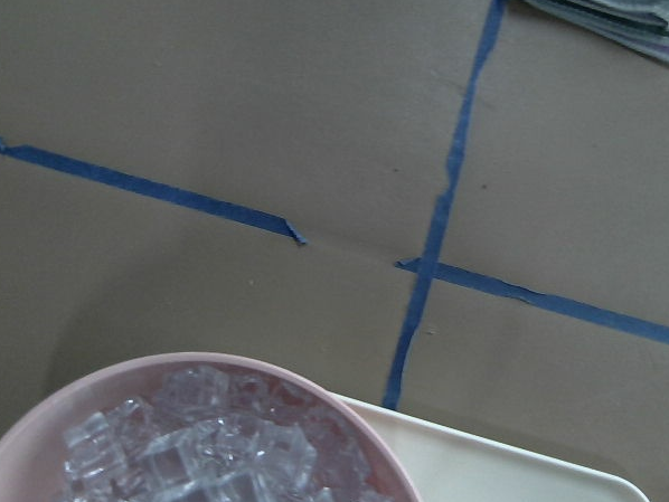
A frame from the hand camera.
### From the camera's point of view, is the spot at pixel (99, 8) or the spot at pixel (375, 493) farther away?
The spot at pixel (99, 8).

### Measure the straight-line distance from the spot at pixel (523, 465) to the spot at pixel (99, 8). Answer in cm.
37 cm.

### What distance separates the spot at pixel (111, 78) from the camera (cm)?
31 cm.

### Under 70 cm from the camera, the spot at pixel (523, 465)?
Yes.

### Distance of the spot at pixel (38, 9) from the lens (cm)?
32 cm.

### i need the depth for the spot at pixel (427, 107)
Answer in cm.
31 cm.

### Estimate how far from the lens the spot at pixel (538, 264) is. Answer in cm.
30 cm.

